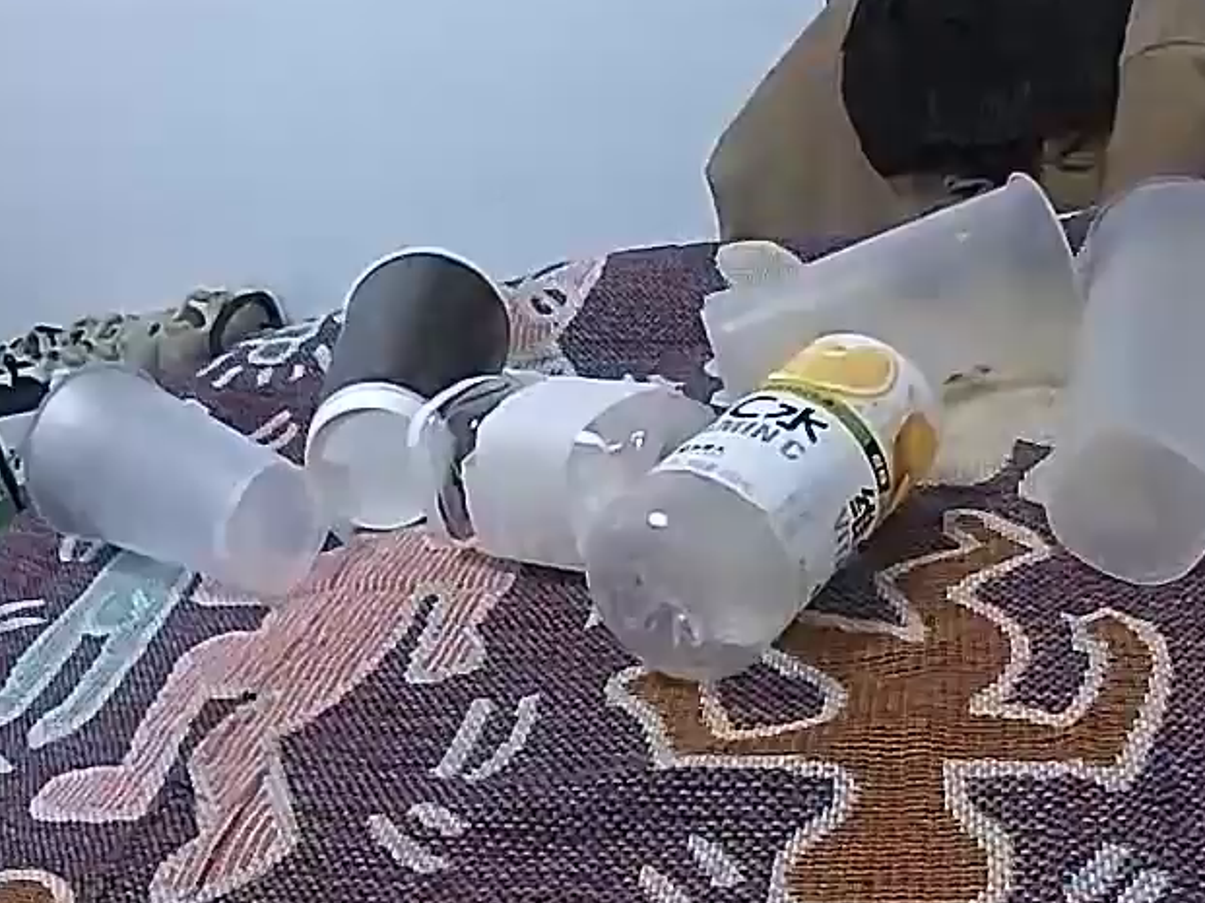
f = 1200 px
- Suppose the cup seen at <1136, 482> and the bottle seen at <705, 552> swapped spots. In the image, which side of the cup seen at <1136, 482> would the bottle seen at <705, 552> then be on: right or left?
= right
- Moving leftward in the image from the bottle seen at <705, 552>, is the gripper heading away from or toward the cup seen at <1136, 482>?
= away from
